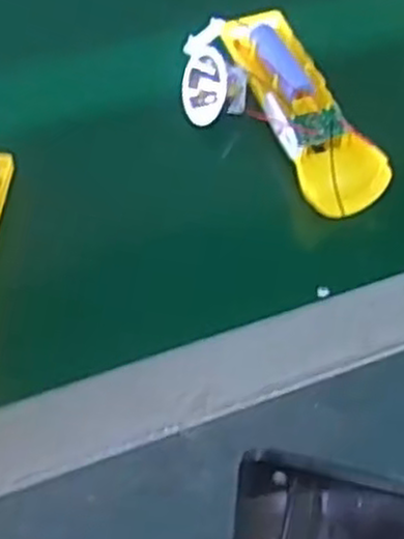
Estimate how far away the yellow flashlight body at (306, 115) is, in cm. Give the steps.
Opposite edges: (259, 13), (364, 211)
Real size ≈ 13.8 cm
Size in the image = sqrt((364 - 259)^2 + (211 - 13)^2) = 224 px
Focal length ≈ 790 px
Depth = focal length * real size / size in the image = 790 * 13.8 / 224 = 48.7 cm
